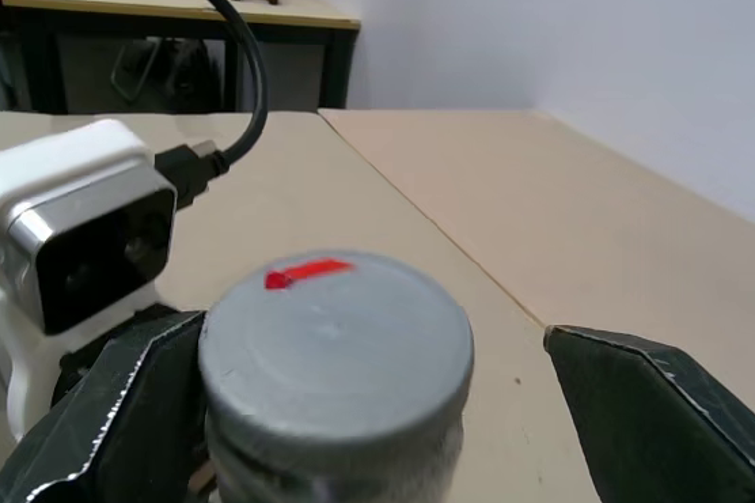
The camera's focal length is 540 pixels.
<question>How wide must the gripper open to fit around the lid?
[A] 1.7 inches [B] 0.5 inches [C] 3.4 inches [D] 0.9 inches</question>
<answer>[A] 1.7 inches</answer>
